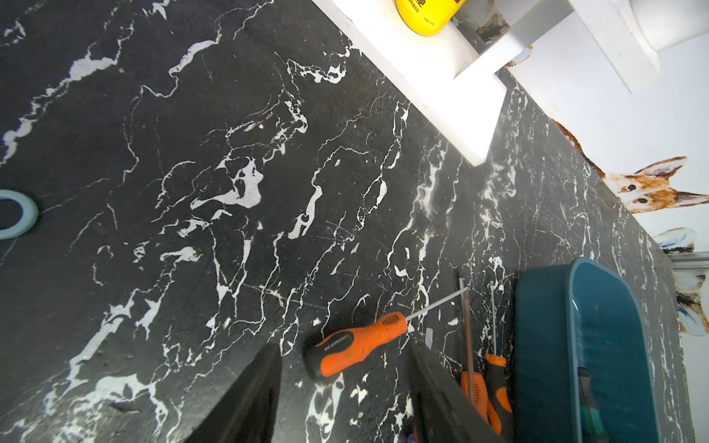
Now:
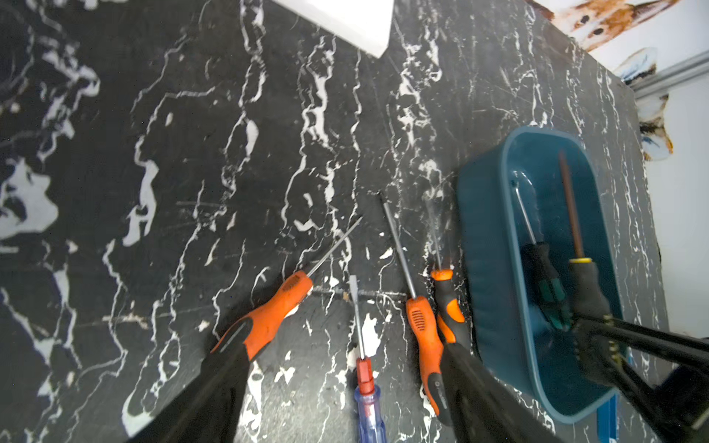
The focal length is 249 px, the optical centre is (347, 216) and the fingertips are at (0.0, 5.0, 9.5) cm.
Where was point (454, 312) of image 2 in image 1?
[503, 399]
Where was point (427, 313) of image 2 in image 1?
[482, 390]
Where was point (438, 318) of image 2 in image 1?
[487, 399]
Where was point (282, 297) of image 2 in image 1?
[380, 328]
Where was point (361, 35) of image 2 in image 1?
[468, 148]
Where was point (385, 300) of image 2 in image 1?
[445, 363]
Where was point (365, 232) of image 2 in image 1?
[440, 296]
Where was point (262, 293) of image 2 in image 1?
[361, 314]
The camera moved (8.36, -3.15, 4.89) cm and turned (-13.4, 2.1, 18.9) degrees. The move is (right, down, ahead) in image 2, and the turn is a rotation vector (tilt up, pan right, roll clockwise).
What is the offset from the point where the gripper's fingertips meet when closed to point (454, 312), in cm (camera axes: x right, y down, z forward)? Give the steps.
Same point in image 1: (503, 399)
Lens distortion: small
Corrected for the turn = (503, 399) rotated by (13.4, -2.1, -18.9) degrees = (511, 271)
Shift in x = 511 - 454 = 57 px
Pixels from centre = 511 - 347 = 164 px
Depth = (focal length * move right - pixels from centre * move ahead) / shift = (249 * 8.36 - 164 * 4.89) / 57 = (2081.64 - 801.96) / 57 = 1279.68 / 57 = 22.5 cm
Right of the camera ≈ 9.7 cm
Down from the camera ≈ 8.2 cm
Offset = (right, down, depth) - fingertips = (9.7, 8.2, 22.5) - (0.0, 5.0, 9.5) = (9.7, 3.2, 13.0) cm
Would the fingertips close on that exact spot? no
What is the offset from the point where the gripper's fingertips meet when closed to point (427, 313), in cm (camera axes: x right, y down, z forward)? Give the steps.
Same point in image 1: (482, 390)
Lens distortion: small
Corrected for the turn = (482, 390) rotated by (13.4, -2.1, -18.9) degrees = (492, 270)
Shift in x = 492 - 427 = 65 px
Pixels from centre = 492 - 347 = 145 px
Depth = (focal length * move right - pixels from centre * move ahead) / shift = (249 * 8.36 - 145 * 4.89) / 65 = (2081.64 - 709.05) / 65 = 1372.59 / 65 = 21.1 cm
Right of the camera ≈ 6.9 cm
Down from the camera ≈ 7.7 cm
Offset = (right, down, depth) - fingertips = (6.9, 7.7, 21.1) - (0.0, 5.0, 9.5) = (6.9, 2.7, 11.6) cm
Would the fingertips close on that exact spot? no
